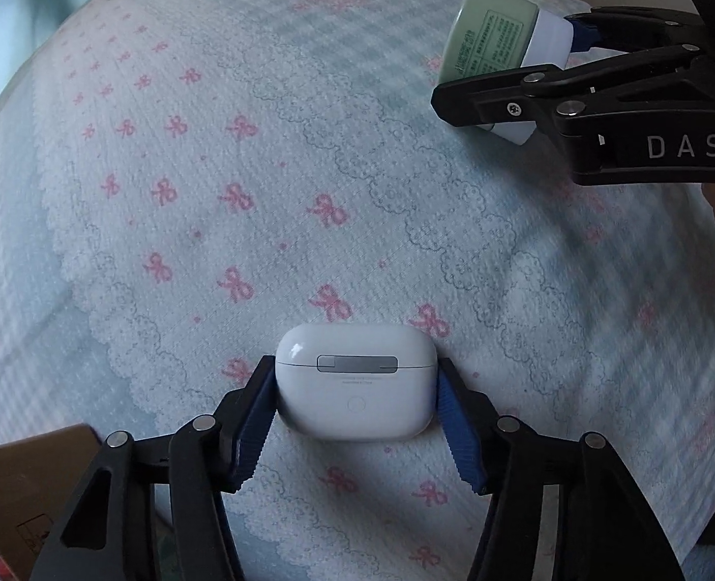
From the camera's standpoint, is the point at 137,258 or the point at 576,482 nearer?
the point at 576,482

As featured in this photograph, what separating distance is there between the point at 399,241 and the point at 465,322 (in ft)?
0.135

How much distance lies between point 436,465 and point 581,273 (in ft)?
0.355

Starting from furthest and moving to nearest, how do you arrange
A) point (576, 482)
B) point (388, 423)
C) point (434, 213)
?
1. point (434, 213)
2. point (388, 423)
3. point (576, 482)

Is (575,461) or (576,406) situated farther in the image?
(576,406)

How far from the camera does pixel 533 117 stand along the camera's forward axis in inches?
2.83

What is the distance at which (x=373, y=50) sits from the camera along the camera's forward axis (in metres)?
0.131

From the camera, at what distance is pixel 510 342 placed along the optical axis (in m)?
0.118

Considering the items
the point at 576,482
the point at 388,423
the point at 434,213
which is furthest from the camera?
the point at 434,213

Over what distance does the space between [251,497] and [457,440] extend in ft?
0.306

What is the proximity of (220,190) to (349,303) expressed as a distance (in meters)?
0.074

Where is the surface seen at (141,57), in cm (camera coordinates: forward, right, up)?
(13.3, -15.4, 16.4)

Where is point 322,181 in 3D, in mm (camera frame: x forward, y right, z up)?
(123, -15, 45)

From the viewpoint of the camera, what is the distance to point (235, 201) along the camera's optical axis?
121 millimetres

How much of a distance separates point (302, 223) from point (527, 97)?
0.094 metres

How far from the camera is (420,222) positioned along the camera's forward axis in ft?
0.400

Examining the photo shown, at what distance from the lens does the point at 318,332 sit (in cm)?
10.3

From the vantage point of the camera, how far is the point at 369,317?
0.388 feet

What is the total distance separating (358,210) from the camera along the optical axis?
0.122 m

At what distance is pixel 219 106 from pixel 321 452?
0.167 meters

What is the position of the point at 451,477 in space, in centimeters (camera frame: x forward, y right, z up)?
(11.1, 4.0, -7.9)

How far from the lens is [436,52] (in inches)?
5.18
